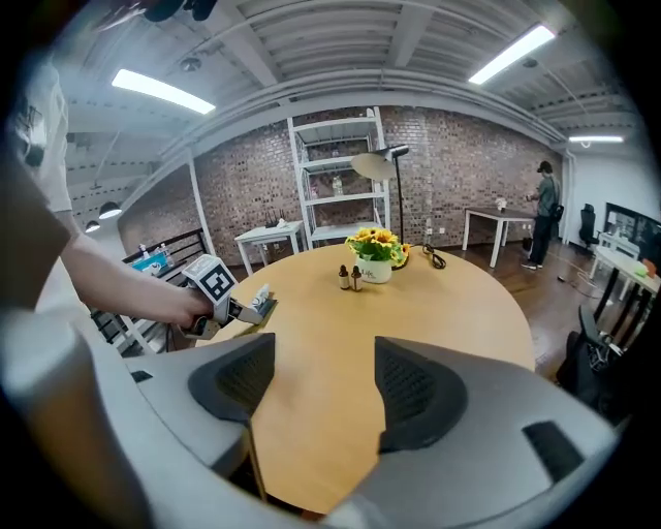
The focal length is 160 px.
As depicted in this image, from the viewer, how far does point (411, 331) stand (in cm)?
30.6

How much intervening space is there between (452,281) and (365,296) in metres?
0.31

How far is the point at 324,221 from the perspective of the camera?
2465 millimetres

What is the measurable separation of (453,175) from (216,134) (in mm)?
4178

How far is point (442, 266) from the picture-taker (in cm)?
52.2

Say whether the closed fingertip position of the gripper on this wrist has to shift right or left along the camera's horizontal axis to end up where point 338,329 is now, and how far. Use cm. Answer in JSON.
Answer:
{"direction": "right", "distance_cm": 3.6}

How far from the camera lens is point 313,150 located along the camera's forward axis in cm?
207.3

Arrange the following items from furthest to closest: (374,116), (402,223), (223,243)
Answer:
1. (223,243)
2. (374,116)
3. (402,223)

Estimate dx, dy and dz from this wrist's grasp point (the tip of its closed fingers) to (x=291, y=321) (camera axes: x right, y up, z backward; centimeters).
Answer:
(-8.6, -11.8, -28.9)

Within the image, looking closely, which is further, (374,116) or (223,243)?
(223,243)

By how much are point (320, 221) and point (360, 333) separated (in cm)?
227.9

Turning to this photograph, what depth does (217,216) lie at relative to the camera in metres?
2.65

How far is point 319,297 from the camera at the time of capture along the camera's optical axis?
48.7cm

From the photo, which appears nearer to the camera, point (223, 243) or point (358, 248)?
point (358, 248)

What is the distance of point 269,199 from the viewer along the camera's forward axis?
2451 mm

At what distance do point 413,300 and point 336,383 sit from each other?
0.996 ft

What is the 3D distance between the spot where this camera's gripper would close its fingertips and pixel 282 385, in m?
0.23

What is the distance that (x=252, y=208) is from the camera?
2534 millimetres

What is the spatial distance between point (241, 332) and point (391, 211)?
2497mm

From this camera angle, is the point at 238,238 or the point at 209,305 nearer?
the point at 209,305

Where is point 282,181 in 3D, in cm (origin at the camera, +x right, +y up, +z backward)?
(-70.7, 124.4, -232.1)

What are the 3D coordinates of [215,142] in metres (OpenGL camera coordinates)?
(-2.021, 2.119, -2.077)

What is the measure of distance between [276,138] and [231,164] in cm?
92.6

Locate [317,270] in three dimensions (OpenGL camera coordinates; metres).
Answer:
(-0.038, -0.052, -0.669)

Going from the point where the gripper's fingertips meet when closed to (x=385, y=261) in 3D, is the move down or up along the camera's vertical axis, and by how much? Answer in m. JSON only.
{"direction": "up", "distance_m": 0.041}

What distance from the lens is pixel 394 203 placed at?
2.25 m

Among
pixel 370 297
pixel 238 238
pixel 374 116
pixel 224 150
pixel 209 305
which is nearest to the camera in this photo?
pixel 209 305
